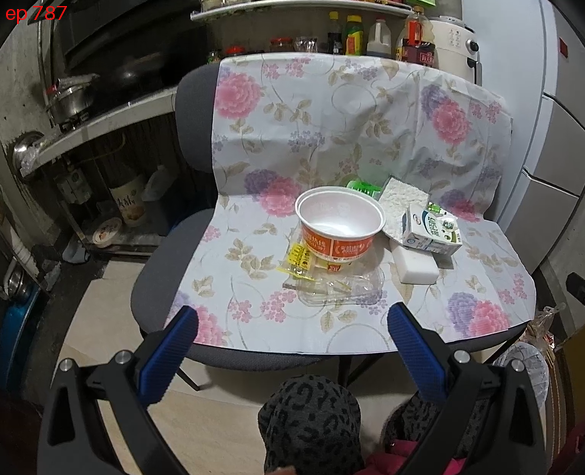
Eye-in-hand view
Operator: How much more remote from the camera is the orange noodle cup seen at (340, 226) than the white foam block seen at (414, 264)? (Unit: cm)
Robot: 8.8cm
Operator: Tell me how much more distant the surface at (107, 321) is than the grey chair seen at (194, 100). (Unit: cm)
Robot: 34.9cm
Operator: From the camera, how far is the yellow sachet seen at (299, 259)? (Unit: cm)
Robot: 36.3cm
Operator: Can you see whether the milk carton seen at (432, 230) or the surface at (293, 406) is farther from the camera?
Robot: the milk carton seen at (432, 230)
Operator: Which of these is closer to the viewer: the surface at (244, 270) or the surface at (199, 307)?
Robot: the surface at (199, 307)
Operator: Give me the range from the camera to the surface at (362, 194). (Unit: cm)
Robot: 40.1cm
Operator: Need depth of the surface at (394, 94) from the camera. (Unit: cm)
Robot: 40.2cm
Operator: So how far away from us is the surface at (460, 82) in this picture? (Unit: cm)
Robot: 36.9cm
